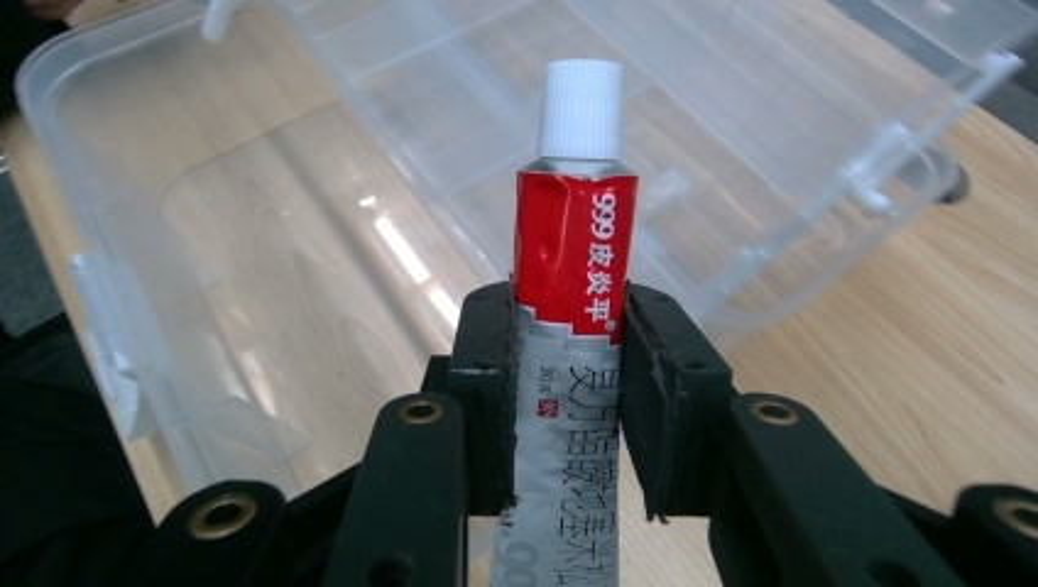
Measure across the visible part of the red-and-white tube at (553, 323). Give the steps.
Actual span ≈ 1.9 cm
Edge pixels: (516, 322), (621, 327)
Span in pixels = √((621 − 516)² + (327 − 322)²) = 105 px
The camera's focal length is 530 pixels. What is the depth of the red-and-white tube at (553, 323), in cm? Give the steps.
Depth = focal length × actual span / span in pixels = 530 × 1.9 / 105 = 9.6 cm
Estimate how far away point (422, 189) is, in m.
0.355
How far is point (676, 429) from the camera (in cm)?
7.5
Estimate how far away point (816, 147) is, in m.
0.381
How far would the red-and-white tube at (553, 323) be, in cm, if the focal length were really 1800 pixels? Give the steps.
Depth = focal length × actual span / span in pixels = 1800 × 1.9 / 105 = 32.6 cm
